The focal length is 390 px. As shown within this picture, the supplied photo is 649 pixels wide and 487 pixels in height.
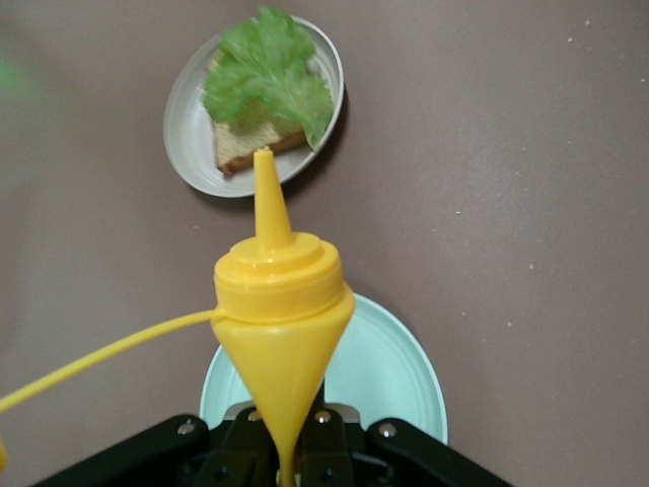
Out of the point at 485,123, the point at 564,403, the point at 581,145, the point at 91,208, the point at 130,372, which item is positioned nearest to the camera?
the point at 564,403

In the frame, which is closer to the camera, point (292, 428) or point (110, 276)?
point (292, 428)

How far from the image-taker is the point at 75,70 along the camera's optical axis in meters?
0.54

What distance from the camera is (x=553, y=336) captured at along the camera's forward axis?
27.9cm

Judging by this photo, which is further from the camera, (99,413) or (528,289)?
(99,413)

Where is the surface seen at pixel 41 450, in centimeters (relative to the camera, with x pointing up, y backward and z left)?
(-21.4, -40.5, 29.7)

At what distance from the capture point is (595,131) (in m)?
0.30

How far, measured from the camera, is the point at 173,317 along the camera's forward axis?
0.39 meters

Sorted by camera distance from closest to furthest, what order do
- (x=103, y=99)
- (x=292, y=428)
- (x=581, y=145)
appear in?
(x=292, y=428) → (x=581, y=145) → (x=103, y=99)

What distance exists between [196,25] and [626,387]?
56.2 centimetres

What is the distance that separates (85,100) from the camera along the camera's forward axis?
51.9 centimetres

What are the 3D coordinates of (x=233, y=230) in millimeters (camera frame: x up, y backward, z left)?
(14, -392, 93)

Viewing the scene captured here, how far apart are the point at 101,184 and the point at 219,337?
446 mm

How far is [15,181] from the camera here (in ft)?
1.73

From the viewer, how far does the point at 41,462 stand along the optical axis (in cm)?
40.1

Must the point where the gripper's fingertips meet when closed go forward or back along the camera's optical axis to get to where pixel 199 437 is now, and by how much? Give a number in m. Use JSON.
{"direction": "back", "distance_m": 0.056}

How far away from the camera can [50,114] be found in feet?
1.77

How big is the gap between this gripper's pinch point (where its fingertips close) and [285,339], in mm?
70

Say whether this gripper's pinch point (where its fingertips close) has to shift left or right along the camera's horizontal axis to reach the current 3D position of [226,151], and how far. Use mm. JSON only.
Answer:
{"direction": "left", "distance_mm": 90}

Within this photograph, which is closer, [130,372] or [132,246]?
[130,372]

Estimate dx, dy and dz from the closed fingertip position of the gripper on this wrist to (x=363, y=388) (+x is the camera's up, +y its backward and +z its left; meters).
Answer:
(-0.052, -0.142, -0.039)

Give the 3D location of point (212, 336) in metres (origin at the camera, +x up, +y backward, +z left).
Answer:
(-0.086, -0.371, 0.109)

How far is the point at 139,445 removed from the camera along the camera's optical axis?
0.10 m

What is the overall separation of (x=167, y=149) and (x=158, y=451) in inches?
14.38

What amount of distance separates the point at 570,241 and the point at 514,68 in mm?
159

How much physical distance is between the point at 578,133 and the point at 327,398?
28.9 centimetres

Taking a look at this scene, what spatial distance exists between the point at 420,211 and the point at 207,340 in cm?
23.0
